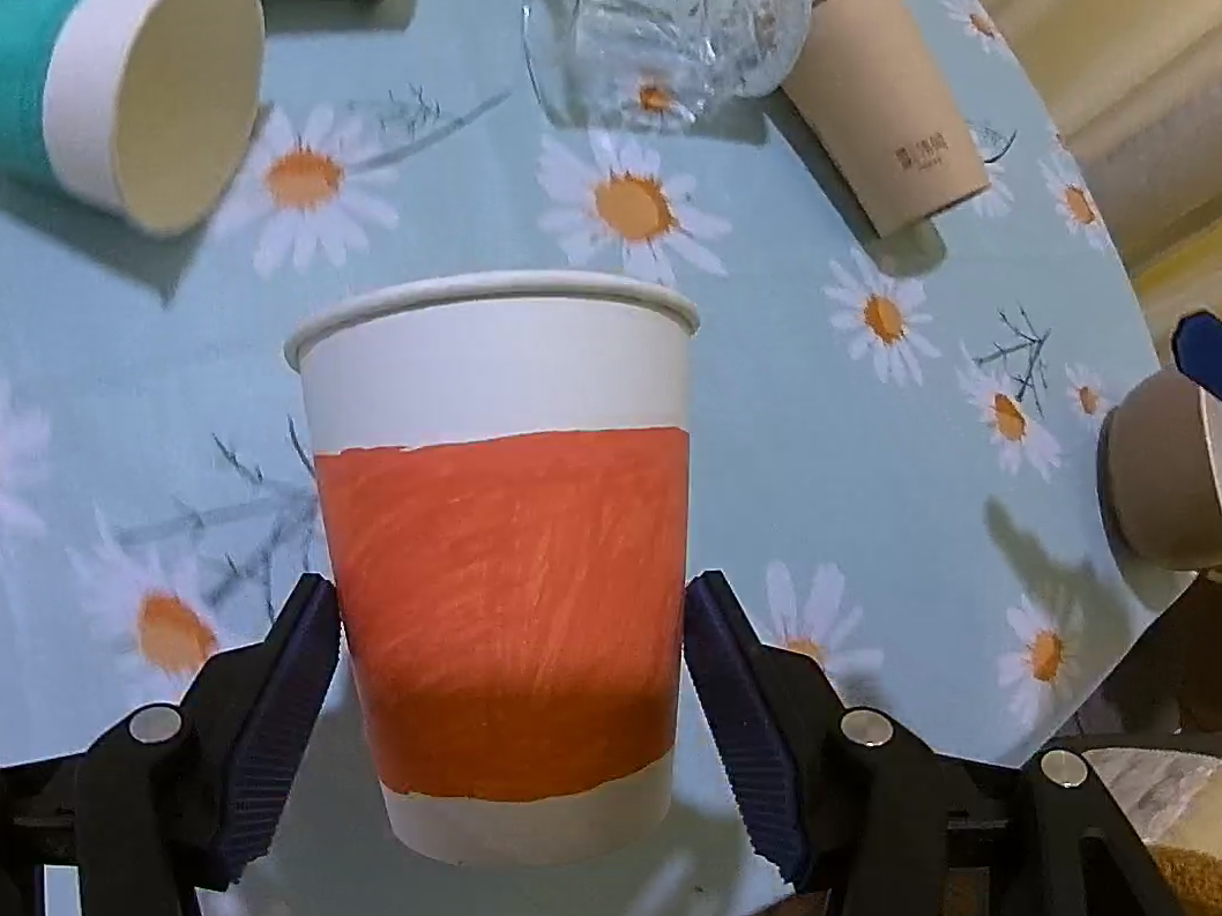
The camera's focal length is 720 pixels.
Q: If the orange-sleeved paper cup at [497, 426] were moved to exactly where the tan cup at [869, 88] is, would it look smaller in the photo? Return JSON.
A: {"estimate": "yes"}
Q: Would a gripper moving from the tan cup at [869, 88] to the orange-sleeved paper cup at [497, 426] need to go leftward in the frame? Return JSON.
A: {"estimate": "yes"}
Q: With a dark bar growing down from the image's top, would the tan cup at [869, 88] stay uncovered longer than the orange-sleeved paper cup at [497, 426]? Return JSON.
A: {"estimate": "no"}
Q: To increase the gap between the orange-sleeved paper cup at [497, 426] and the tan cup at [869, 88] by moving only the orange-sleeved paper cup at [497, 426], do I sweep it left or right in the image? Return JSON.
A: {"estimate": "left"}
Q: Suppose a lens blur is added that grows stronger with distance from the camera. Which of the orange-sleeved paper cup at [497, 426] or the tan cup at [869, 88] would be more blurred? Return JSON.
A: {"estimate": "the tan cup"}
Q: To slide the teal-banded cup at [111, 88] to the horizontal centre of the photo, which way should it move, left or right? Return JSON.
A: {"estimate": "right"}
